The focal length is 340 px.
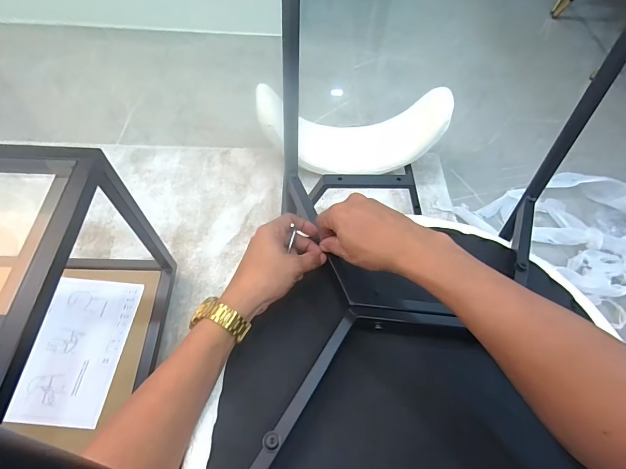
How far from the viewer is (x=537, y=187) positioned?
0.538 m

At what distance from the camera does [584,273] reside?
0.913 m

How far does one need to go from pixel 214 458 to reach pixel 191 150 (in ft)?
3.189

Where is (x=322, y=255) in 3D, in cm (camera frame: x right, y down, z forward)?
(1.1, 2.7, 43.3)

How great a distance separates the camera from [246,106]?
122.5 centimetres

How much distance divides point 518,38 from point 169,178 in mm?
1791

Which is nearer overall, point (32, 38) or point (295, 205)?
point (295, 205)

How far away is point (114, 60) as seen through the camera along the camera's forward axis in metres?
1.314

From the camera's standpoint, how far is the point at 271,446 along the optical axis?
289mm

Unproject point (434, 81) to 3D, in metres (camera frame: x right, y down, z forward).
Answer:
(0.521, -0.659, 1.479)

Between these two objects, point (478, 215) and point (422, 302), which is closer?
point (422, 302)

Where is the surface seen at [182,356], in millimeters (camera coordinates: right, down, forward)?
(-119, 112, 314)

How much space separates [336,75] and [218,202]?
77.5 centimetres

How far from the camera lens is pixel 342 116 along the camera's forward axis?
1304 mm

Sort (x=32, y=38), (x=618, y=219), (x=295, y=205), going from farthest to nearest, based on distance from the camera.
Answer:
(x=32, y=38) → (x=618, y=219) → (x=295, y=205)

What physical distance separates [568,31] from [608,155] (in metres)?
0.834

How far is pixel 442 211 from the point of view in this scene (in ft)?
3.376

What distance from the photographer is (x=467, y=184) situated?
3.661 ft

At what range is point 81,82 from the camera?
50.76 inches

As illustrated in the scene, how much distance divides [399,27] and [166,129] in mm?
1169

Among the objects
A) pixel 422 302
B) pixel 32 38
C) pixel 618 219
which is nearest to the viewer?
pixel 422 302

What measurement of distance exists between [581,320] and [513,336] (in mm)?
49

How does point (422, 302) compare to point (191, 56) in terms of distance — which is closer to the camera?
point (422, 302)
